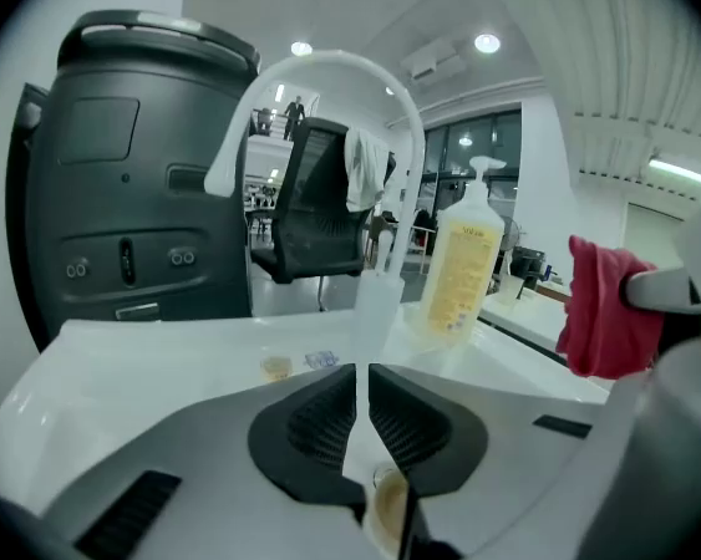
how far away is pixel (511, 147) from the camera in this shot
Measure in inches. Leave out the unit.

129

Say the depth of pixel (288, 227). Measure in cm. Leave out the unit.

71

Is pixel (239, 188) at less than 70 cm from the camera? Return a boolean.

True

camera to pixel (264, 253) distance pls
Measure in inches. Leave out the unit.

35

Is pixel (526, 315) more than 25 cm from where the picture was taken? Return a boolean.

True

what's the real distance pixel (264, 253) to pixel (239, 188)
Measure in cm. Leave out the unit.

51

